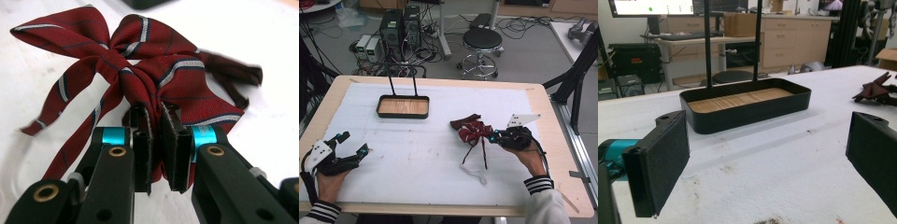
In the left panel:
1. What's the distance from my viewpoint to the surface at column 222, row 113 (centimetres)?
13.4 centimeters
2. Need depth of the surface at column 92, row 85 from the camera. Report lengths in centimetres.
21.8 centimeters
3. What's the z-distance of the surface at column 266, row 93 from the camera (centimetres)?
21.2 centimeters
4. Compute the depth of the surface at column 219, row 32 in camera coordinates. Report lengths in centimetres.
27.6 centimeters
